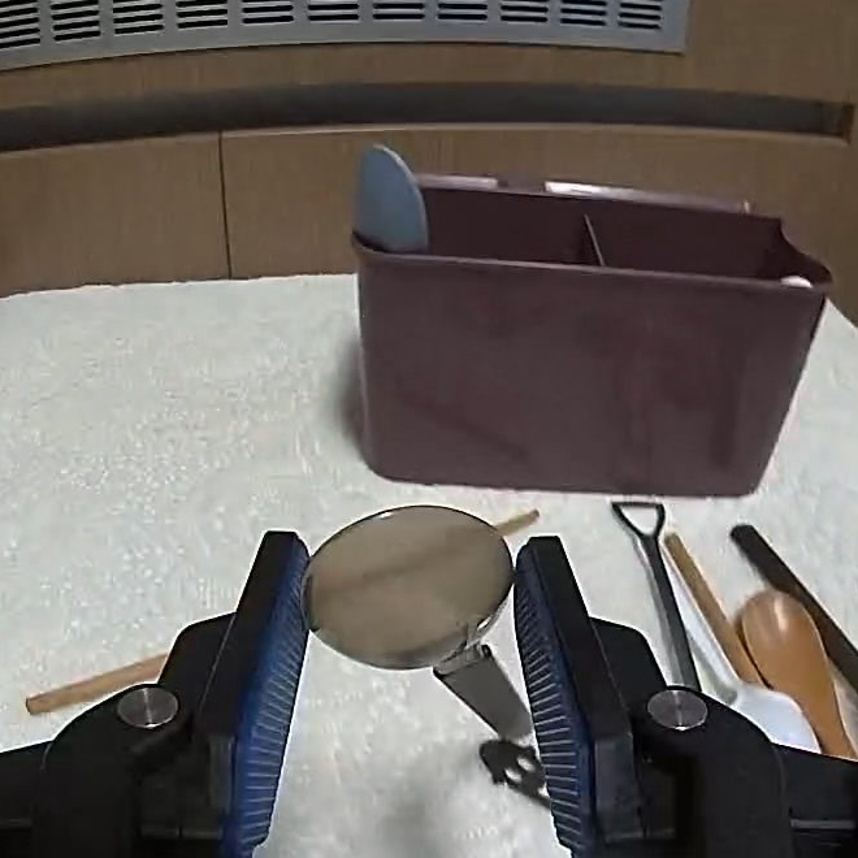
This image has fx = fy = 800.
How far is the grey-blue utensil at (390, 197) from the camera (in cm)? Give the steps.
Actual size ≈ 3.8 cm
Opposite edges: (390, 148), (390, 254)
Size in pixels = 254 - 148 = 106 px
Distance = focal length * actual size / size in pixels = 800 * 3.8 / 106 = 28.7 cm
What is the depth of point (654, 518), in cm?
31.6
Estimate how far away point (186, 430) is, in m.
0.357
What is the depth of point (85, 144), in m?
0.450
